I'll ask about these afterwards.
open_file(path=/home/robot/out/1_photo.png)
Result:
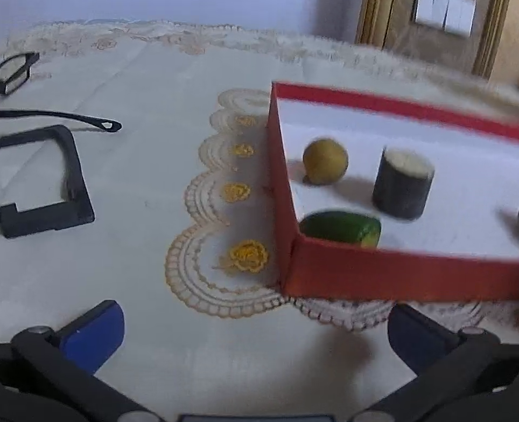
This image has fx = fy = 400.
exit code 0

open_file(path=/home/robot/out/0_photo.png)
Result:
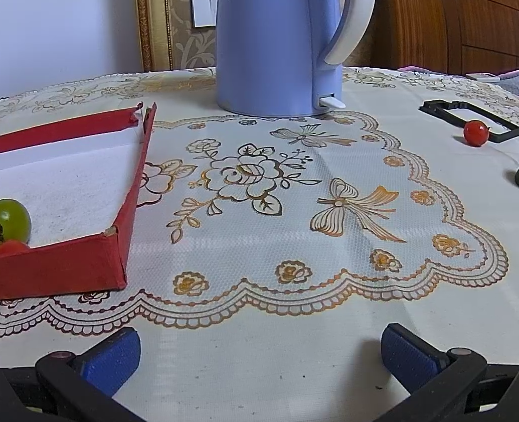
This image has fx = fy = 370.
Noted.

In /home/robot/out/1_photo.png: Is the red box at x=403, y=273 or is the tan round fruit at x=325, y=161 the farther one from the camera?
The tan round fruit

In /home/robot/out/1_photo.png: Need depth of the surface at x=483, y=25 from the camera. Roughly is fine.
About 32 in

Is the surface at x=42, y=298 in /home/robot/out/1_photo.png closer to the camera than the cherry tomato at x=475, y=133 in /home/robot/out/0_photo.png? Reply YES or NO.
YES

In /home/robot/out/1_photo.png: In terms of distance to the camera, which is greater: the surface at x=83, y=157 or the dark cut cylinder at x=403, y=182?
The surface at x=83, y=157

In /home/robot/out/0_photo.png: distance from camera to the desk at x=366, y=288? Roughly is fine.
About 7 in

